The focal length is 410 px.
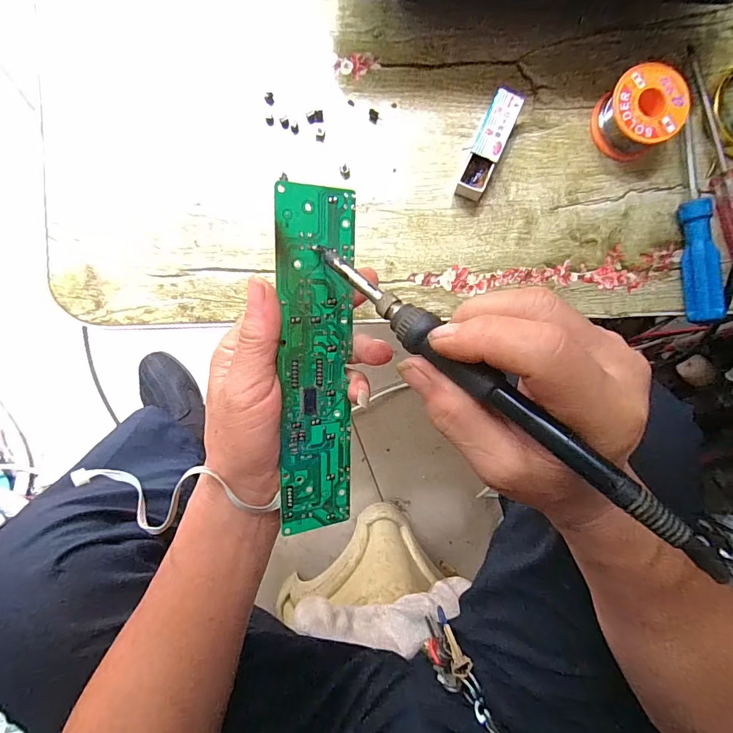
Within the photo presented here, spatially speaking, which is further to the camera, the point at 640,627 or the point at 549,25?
the point at 549,25

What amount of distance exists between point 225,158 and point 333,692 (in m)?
0.489

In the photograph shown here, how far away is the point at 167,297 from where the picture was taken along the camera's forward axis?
305 mm

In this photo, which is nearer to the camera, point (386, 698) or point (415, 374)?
point (415, 374)

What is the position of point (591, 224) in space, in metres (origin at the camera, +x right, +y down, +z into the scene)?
(0.174, -0.110, 0.316)

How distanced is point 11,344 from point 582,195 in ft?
3.161

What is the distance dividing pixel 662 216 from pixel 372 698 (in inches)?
19.86

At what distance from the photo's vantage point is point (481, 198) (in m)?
0.311

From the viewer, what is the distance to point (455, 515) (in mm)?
817

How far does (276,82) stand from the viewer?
30.2 centimetres

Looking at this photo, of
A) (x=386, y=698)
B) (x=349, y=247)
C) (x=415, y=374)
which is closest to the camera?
(x=415, y=374)

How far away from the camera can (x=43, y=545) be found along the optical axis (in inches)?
11.43

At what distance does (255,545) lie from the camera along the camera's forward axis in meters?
0.260

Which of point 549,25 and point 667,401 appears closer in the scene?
point 549,25

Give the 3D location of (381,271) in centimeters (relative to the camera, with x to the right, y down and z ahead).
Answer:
(1.1, -7.2, 31.0)

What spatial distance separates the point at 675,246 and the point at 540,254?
0.353ft

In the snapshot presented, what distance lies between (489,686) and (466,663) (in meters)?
0.030

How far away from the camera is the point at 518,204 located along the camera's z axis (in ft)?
1.024

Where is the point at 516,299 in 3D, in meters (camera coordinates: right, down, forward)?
(0.065, -0.029, 0.177)

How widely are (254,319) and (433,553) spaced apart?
74.5 centimetres

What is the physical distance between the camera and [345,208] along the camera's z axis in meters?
0.233

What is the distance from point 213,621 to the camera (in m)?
0.254

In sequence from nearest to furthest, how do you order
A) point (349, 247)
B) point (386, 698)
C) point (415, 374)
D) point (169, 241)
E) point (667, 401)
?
point (415, 374) → point (349, 247) → point (169, 241) → point (386, 698) → point (667, 401)
